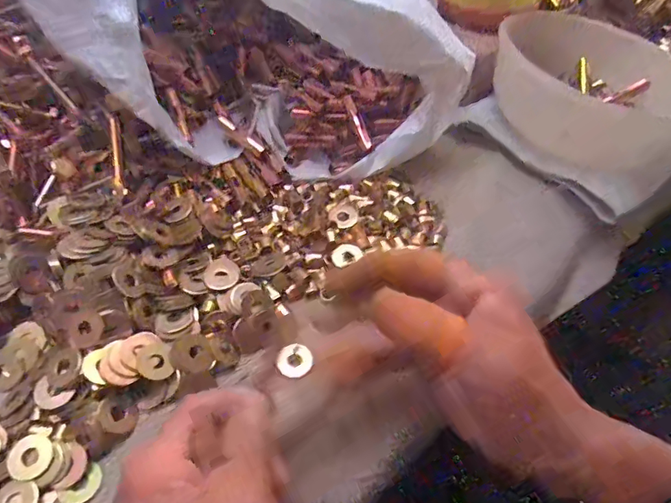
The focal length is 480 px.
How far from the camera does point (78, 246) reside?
0.278m

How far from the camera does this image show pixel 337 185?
358mm

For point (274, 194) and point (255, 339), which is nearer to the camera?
point (255, 339)

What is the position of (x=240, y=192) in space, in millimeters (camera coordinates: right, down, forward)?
(-69, -43, 346)

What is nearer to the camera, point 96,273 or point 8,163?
point 96,273

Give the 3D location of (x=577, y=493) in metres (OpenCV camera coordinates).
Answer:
(0.141, 0.141, 0.278)

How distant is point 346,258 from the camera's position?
1.042 ft

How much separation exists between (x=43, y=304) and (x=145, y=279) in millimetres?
57

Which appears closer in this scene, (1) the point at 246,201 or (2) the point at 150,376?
(2) the point at 150,376

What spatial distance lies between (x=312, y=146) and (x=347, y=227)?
0.076m

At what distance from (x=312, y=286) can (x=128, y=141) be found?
0.166m

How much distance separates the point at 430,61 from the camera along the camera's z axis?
0.309m

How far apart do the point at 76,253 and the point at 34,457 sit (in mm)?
109

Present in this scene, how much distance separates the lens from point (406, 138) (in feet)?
1.113

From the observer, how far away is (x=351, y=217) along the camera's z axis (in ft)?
1.111

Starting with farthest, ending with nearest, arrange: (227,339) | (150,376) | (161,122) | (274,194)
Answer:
(274,194)
(161,122)
(227,339)
(150,376)

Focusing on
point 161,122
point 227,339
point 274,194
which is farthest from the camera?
point 274,194

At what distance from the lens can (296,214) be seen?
0.342 meters

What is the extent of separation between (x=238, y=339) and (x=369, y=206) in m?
0.131

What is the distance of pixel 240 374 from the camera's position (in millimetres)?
271

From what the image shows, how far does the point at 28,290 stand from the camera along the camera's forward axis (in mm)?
274

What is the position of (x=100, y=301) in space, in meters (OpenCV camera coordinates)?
(-0.132, 0.028, 0.269)

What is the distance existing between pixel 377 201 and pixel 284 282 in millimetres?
94
